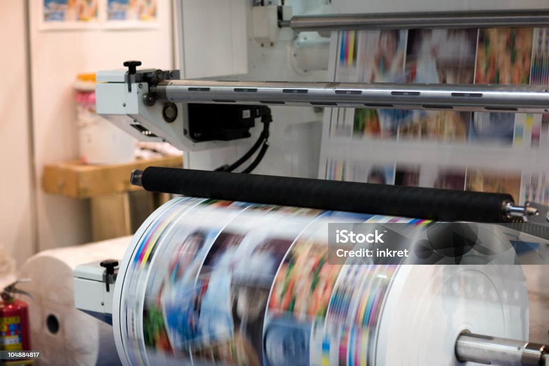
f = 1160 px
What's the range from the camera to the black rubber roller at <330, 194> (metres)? 1.40
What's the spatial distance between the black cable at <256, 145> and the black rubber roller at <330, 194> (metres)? 0.34
